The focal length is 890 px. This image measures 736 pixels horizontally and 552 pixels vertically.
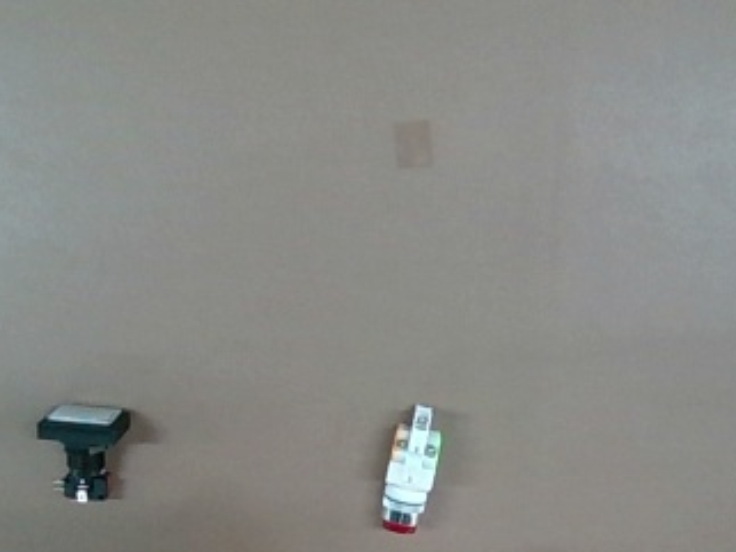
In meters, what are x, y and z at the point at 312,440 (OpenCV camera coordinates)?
(-0.037, 0.112, 0.596)

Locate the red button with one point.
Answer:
(413,472)

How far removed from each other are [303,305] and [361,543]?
6.59 inches

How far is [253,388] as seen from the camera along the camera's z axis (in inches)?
23.51

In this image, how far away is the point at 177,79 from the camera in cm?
59.5

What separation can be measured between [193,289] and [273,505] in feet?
0.507

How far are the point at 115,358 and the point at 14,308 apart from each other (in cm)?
7.4

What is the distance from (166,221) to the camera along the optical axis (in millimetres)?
598

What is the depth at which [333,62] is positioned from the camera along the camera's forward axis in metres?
0.589

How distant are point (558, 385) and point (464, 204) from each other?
135mm

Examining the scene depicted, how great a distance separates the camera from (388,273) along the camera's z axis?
1.937ft

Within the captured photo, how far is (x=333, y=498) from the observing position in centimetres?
59.6

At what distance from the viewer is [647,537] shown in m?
0.584

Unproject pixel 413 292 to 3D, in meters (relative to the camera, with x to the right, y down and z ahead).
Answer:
(0.031, 0.012, 0.590)

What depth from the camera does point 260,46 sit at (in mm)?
592
